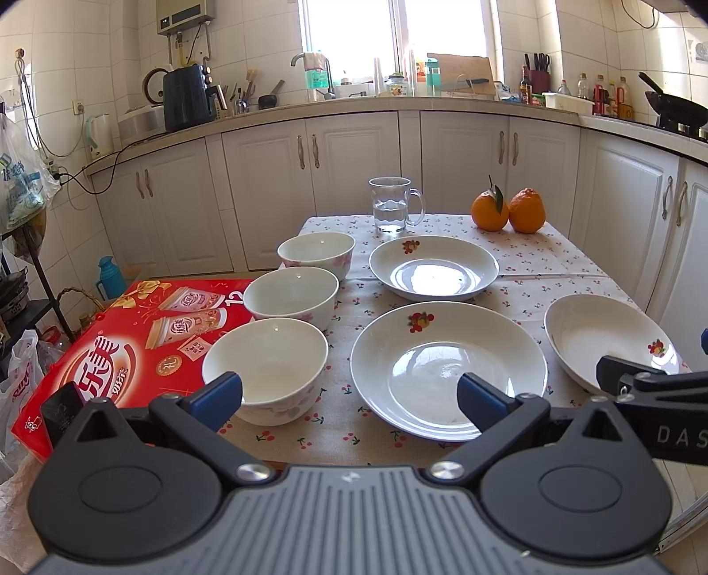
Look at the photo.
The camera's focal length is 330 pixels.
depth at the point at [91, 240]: 1348mm
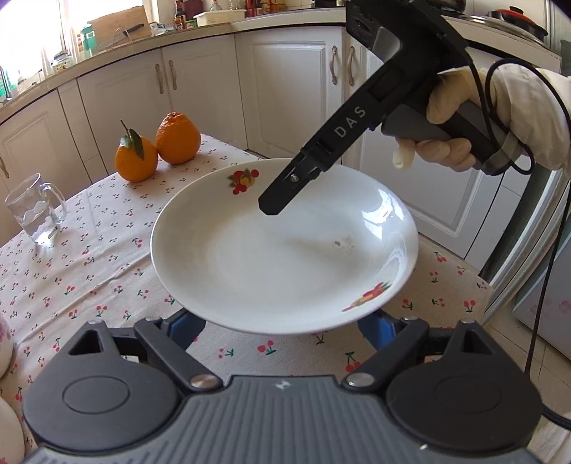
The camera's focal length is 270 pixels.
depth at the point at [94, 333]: 75mm
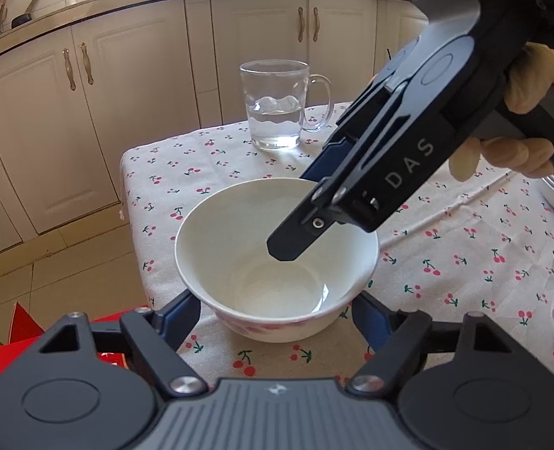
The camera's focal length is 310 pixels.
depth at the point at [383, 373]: 63mm
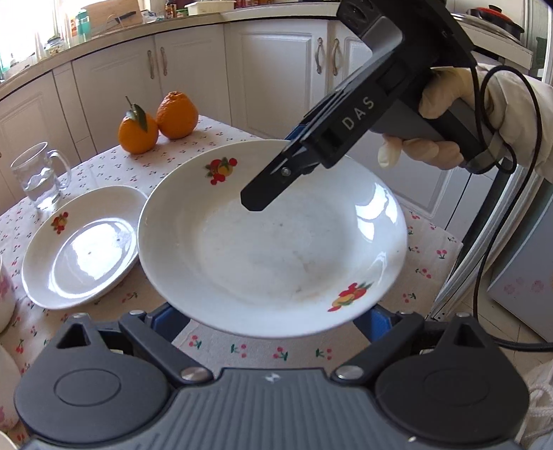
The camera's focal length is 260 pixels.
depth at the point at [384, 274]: 135mm
